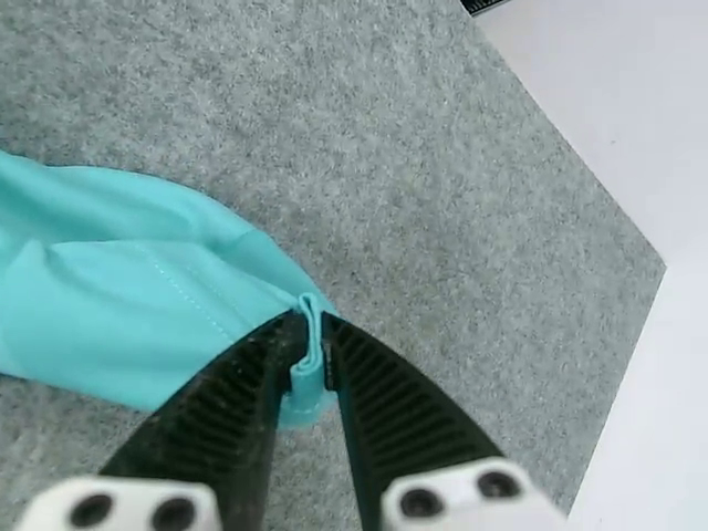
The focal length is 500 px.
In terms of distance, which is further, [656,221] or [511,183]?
[656,221]

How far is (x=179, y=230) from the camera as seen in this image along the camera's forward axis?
0.215 m

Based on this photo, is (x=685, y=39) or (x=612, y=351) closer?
(x=612, y=351)

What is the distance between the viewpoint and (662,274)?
0.455m

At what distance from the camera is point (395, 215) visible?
0.313m

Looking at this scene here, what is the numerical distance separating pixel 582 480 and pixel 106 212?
0.410m

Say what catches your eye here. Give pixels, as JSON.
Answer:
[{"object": "teal shirt", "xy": [123, 309]}]

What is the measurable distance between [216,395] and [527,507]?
0.060 meters

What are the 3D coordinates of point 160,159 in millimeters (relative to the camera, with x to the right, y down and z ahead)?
(-90, -48, 244)

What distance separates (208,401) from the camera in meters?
0.099

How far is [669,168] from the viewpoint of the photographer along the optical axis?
0.525 m

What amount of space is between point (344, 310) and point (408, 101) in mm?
135

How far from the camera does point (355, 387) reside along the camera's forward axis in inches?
4.21

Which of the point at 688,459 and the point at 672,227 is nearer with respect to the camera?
the point at 688,459

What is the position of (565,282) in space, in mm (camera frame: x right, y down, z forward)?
(169, 18, 391)

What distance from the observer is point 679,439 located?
0.394 metres

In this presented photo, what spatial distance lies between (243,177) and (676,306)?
0.405 metres

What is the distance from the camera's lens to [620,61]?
64.8cm
